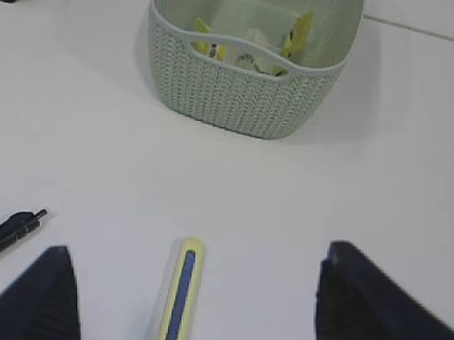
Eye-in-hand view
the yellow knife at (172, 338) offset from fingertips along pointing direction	17cm.
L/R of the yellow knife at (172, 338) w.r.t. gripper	Left.
